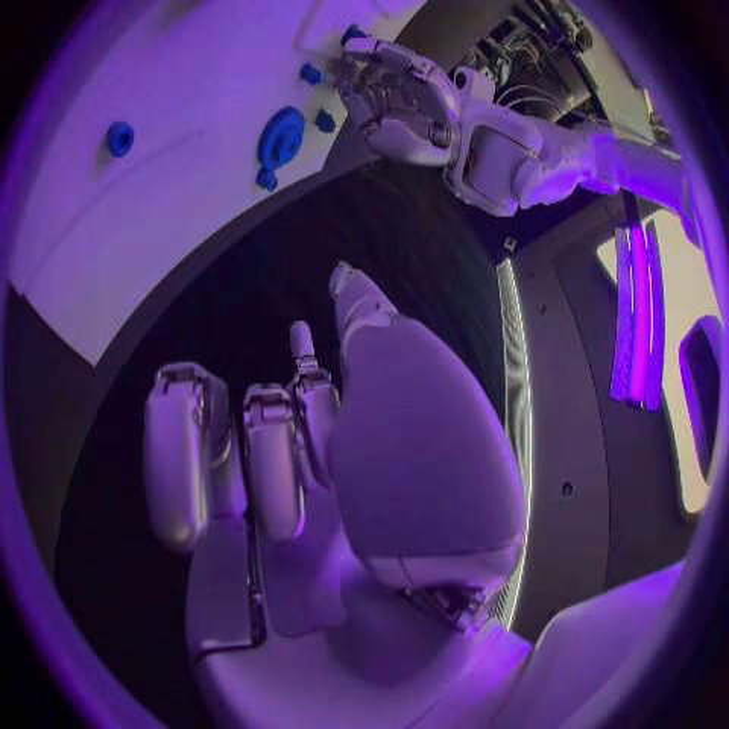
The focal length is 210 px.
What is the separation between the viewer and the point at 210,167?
0.118 m

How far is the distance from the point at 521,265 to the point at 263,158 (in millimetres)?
2533

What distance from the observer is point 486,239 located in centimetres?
201.0

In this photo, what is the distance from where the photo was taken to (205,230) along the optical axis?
0.558 ft

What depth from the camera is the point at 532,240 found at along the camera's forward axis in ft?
5.595

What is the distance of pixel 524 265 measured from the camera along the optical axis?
66.19 inches

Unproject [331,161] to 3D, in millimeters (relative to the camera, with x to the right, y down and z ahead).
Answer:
(-55, -335, 343)

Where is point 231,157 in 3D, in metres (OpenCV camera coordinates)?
(-0.118, -0.154, 0.131)

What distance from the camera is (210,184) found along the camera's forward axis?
132 millimetres

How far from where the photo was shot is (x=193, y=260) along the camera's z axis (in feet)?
0.637

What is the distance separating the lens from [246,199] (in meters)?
0.200

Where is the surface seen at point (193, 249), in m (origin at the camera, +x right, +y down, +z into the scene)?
(-0.196, -0.109, 0.182)

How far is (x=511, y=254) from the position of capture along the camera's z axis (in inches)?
75.67
